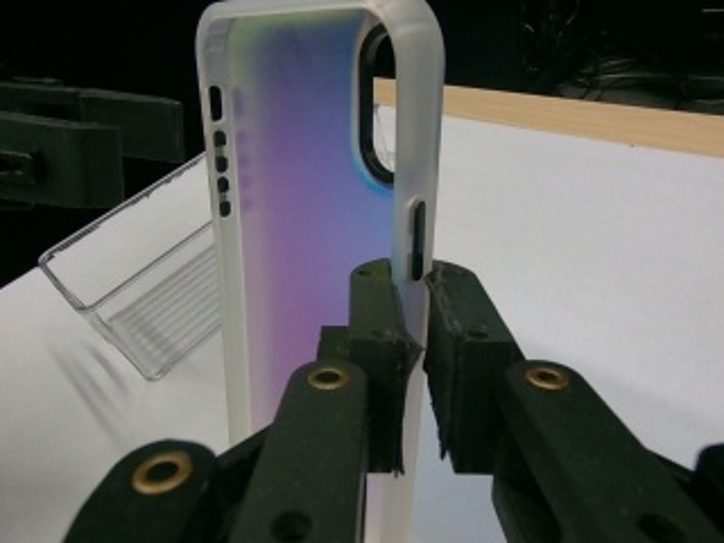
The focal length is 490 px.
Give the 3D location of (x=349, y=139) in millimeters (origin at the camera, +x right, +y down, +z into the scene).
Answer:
(-3, -29, 106)

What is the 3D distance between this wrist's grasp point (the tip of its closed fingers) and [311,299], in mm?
32

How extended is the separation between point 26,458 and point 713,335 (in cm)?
40.1

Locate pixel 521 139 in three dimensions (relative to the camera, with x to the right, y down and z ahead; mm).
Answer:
(139, -116, 428)

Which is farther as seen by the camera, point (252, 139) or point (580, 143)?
point (580, 143)

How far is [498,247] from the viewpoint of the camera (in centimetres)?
33.5

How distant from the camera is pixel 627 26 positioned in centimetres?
163.1

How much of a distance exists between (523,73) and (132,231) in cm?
153.3

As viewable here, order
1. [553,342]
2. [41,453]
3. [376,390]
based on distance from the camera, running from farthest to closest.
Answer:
[41,453] → [553,342] → [376,390]

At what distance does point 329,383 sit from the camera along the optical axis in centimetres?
6.8

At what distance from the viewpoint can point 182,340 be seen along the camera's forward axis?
0.346m

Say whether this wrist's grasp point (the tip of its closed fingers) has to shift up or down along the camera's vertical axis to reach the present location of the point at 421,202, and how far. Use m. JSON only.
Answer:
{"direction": "up", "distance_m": 0.018}

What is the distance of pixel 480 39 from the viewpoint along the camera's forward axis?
1556mm

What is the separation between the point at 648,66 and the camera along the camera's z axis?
165.6cm

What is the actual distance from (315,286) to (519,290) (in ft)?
0.668

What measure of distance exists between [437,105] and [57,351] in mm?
392

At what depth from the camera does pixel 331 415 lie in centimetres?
6.1

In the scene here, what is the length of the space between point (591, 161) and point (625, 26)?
63.86 inches

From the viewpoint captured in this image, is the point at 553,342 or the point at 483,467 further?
the point at 553,342

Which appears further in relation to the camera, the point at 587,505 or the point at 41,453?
the point at 41,453

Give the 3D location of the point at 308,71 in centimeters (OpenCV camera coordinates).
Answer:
(-1.1, -4.1, 10.1)

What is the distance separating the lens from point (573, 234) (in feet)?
1.072

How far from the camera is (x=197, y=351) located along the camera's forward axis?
334 mm

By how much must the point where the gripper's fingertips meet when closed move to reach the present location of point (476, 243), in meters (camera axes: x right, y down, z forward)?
(0.070, -0.026, 0.231)

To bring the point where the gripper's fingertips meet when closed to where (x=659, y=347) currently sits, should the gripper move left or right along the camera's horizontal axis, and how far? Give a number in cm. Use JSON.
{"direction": "right", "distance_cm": 14.4}

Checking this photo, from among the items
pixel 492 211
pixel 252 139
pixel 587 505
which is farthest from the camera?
pixel 492 211

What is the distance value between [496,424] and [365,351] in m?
0.023
